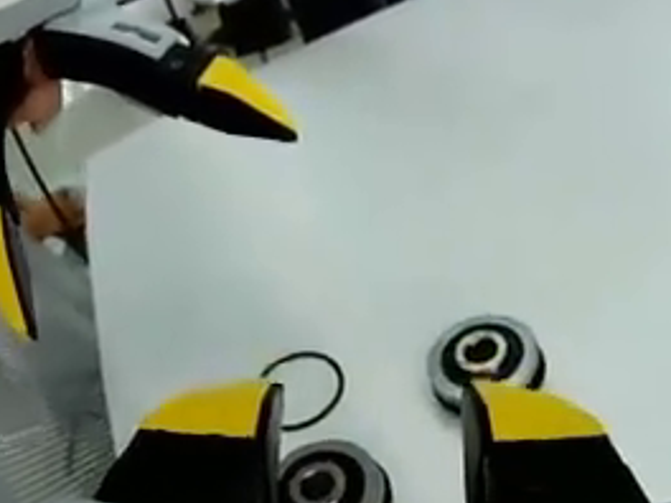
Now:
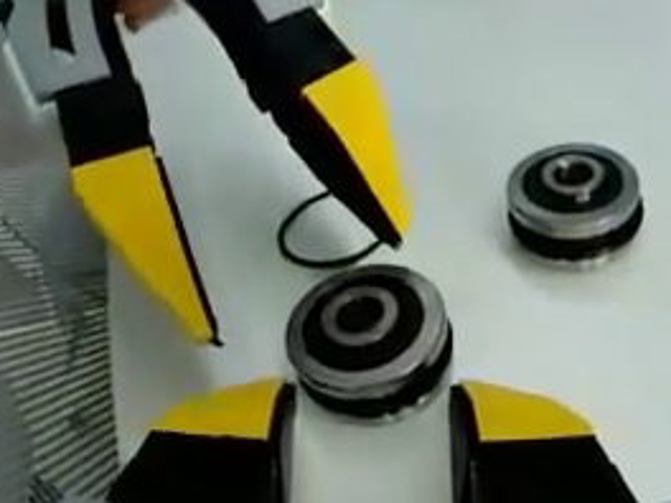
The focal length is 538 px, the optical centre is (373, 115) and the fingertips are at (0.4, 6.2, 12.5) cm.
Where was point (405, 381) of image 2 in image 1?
out of view
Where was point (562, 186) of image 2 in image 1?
[472, 364]
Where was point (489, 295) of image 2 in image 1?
[421, 454]
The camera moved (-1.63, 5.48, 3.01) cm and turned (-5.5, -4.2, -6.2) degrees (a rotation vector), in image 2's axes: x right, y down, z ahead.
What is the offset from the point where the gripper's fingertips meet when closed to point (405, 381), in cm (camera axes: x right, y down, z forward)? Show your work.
Same point in image 1: out of view, so can't triangulate
Depth: about 11.3 cm
Right of the camera: about 0.7 cm
Down from the camera: about 6.1 cm
Offset = (right, down, depth) - fingertips = (0.7, 6.1, 11.3) - (0.4, 6.2, 12.5) = (0.3, -0.1, -1.2) cm
If I closed now, would that point be between the fingertips? yes
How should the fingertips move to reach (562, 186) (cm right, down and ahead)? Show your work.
Same point in image 1: (472, 364)
Lens distortion: too large to triangulate
Depth: about 15.7 cm
Right of the camera: about 5.8 cm
Down from the camera: about 2.2 cm
Offset = (right, down, depth) - fingertips = (5.8, 2.2, 15.7) - (0.4, 6.2, 12.5) = (5.4, -4.0, 3.2) cm
If I closed now, would that point be between the fingertips? no
